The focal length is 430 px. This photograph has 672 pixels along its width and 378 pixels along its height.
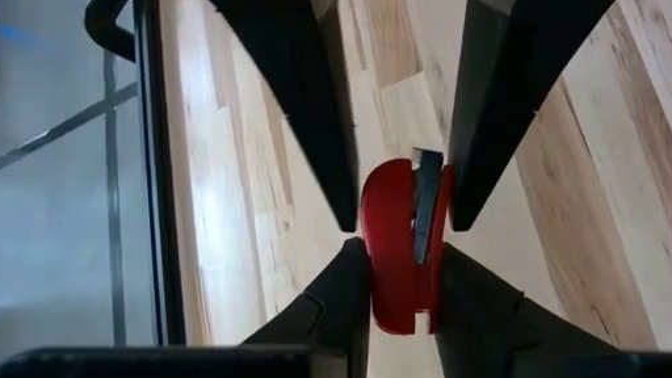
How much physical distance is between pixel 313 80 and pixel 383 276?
4.2 centimetres

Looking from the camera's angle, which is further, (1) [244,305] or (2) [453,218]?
(1) [244,305]

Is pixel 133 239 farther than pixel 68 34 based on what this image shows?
No

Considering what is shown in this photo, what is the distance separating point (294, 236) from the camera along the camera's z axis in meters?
0.357

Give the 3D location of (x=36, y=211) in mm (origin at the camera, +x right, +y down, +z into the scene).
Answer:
(-1496, 115, 2202)

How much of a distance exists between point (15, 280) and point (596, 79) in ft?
8.726

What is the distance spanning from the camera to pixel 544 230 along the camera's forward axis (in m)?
0.262

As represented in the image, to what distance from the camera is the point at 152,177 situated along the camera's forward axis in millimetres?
437

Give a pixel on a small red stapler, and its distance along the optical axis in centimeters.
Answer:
[398, 247], 9.0 centimeters

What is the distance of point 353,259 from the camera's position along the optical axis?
9.2 cm

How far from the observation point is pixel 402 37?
1.104ft

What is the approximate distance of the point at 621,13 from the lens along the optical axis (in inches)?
10.21

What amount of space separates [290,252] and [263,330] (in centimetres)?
29.6

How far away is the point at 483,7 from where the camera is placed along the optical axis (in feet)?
0.269

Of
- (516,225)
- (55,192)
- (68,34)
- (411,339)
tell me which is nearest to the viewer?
(516,225)

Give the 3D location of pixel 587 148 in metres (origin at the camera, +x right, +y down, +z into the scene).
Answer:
(0.158, -0.025, 0.257)

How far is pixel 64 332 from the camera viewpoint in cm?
192.1

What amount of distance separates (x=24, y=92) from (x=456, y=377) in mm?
3009
